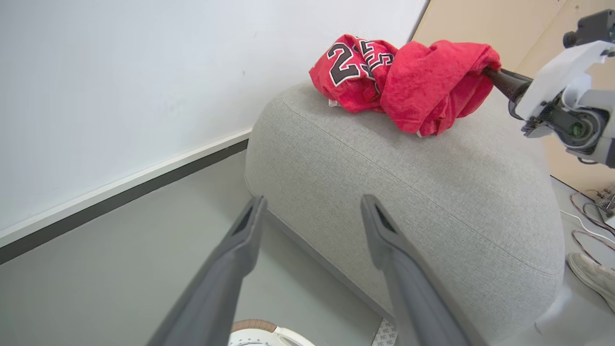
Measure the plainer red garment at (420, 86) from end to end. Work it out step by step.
True span ≈ 27.3 cm
Edges: (312, 80), (490, 91)
Apparent span = √((490 − 312)² + (91 − 80)²) = 178 px
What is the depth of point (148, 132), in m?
0.487
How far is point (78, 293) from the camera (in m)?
0.390
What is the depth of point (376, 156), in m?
0.349
